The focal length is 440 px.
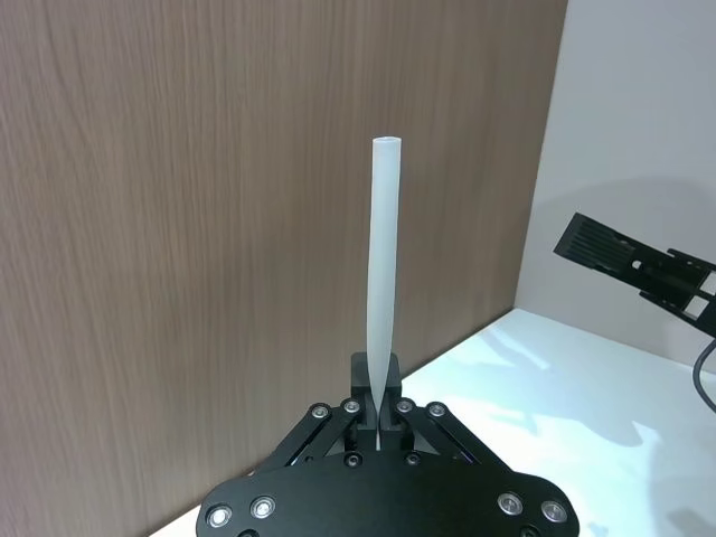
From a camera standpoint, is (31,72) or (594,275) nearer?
(31,72)

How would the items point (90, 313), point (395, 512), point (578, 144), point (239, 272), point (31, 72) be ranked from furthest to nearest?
point (578, 144), point (239, 272), point (90, 313), point (31, 72), point (395, 512)

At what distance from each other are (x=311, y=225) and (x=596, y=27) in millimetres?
540

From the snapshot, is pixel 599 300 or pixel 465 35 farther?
pixel 599 300

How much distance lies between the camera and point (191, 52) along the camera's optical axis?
27.3 cm

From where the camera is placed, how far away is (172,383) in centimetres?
32.9

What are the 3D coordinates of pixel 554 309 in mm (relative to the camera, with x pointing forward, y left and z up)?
(763, -343, -67)

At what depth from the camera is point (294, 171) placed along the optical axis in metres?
0.357

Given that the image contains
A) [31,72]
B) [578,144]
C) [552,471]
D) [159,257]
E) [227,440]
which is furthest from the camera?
[578,144]

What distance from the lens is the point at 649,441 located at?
490mm

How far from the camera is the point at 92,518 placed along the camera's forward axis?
31.0 cm

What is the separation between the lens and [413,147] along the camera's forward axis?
0.463 m

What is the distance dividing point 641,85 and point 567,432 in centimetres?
47.8

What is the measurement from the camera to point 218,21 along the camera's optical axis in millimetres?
280

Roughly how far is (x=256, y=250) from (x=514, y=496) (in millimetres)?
271

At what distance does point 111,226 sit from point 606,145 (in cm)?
66.5

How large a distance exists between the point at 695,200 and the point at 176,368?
67.7 centimetres

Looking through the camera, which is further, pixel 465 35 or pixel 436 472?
pixel 465 35

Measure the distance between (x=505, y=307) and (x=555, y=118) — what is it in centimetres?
32.3

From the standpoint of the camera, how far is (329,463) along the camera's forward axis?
132 millimetres

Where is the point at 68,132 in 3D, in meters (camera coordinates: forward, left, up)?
(0.237, 0.157, 0.075)

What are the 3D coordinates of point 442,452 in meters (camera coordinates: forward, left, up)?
(0.144, -0.028, -0.060)

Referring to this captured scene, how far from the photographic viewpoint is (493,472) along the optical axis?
0.426 ft
